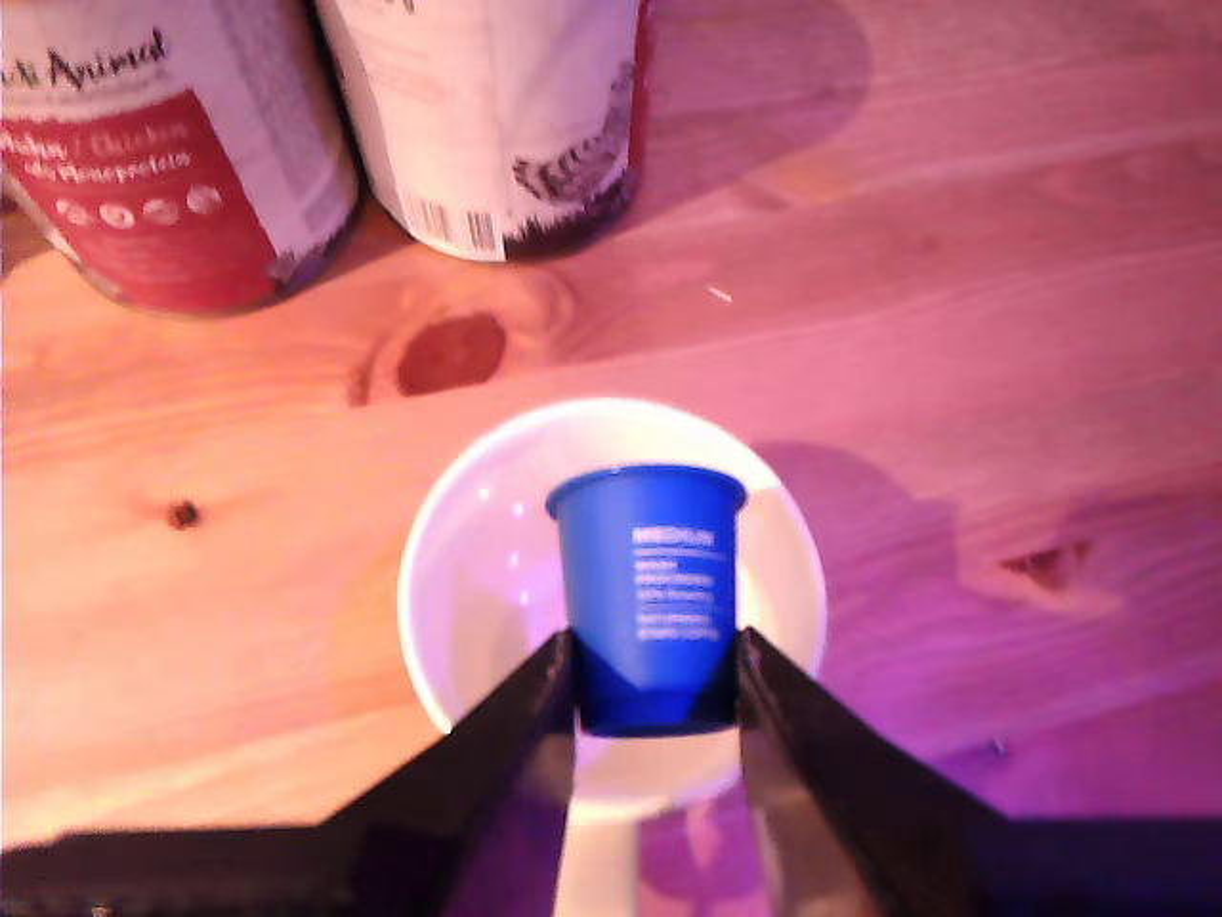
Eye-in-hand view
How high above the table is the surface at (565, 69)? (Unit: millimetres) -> around 82 mm
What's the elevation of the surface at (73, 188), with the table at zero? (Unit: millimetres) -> around 65 mm
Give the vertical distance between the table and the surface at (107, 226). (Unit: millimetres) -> around 50 mm
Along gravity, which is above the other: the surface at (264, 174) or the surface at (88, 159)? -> the surface at (88, 159)
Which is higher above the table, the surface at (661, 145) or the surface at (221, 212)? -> the surface at (221, 212)
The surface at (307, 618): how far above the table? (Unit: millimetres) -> around 0 mm
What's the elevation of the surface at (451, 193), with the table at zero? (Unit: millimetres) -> around 41 mm
